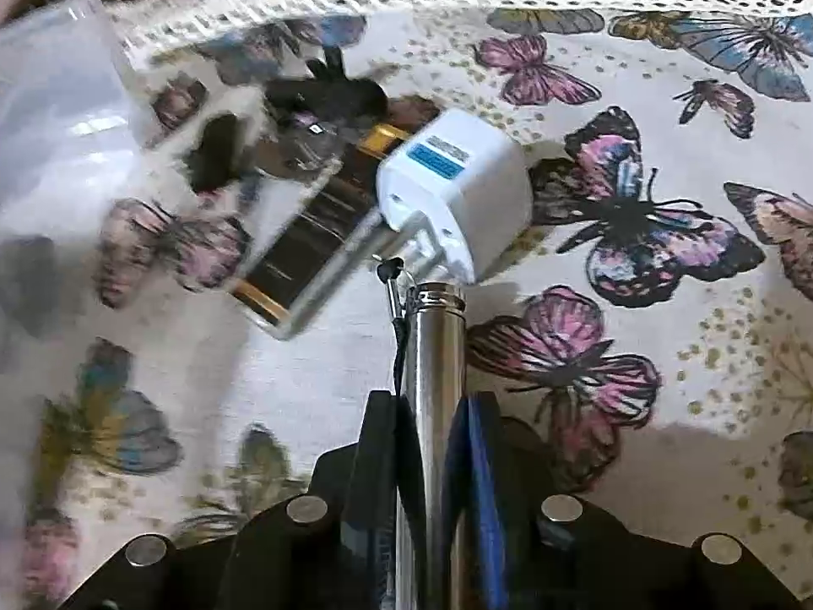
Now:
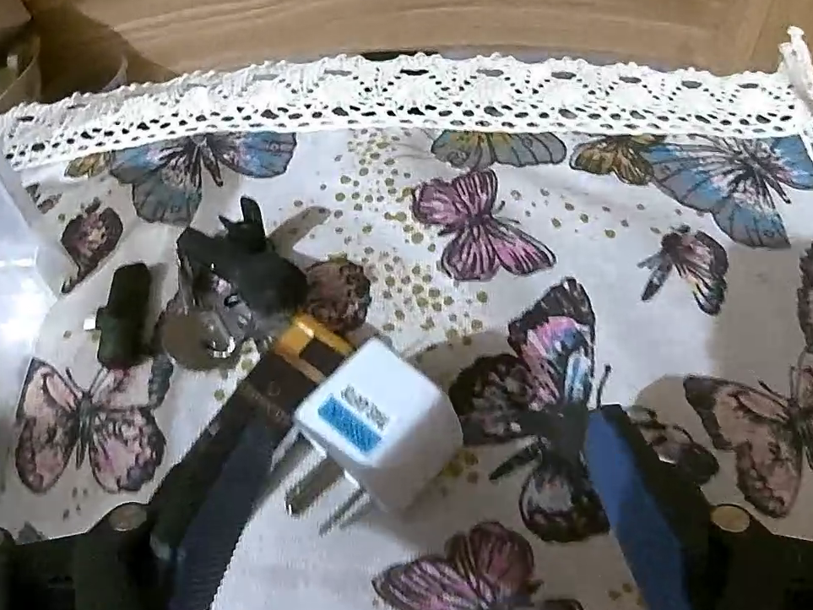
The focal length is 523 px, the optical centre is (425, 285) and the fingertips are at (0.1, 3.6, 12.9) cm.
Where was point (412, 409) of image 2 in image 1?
[491, 148]
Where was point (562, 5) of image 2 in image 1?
out of view
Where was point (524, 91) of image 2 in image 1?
out of view
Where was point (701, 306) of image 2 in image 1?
[732, 131]
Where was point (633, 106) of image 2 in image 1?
out of view
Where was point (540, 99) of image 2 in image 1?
out of view
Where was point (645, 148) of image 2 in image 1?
[673, 21]
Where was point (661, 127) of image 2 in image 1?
[686, 6]
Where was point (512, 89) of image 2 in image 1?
out of view
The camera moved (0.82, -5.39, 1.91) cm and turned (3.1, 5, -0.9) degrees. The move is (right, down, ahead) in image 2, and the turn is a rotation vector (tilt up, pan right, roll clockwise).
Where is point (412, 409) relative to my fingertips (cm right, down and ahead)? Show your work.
Same point in image 1: (491, 148)
Lens distortion: small
With the camera's turn undone = (491, 148) rotated by (-3.1, -5, 0.9) degrees = (446, 179)
Disparity in y = 179 − 409 = -230 px
Pixels from centre = 179 − 285 = -106 px
Depth = (focal length × move down − pixels from centre × move ahead) / disparity = (523 × (-5.39) − (-106) × 1.91) / (-230) = (-2818.97 − (-202.46)) / (-230) = -2616.51 / (-230) = 11.4 cm
Right of the camera = (x − centre x) × depth / focal length = (412 − 425) × 11.4 / 523 = -0.3 cm
Down from the camera = (y − centre y) × depth / focal length = (409 − 285) × 11.4 / 523 = 2.7 cm
Offset = (right, down, depth) − fingertips = (-0.3, 2.7, 11.4) − (0.1, 3.6, 12.9) = (-0.4, -0.9, -1.5) cm
Between the fingers? maybe
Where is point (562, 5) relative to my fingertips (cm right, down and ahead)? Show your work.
Same point in image 1: out of view, so can't triangulate
Depth ≈ 25.4 cm
Right of the camera ≈ 7.6 cm
Down from the camera ≈ -15.6 cm
Offset = (right, down, depth) − fingertips = (7.6, -15.6, 25.4) − (0.1, 3.6, 12.9) = (7.5, -19.2, 12.5) cm
Between the fingers? no
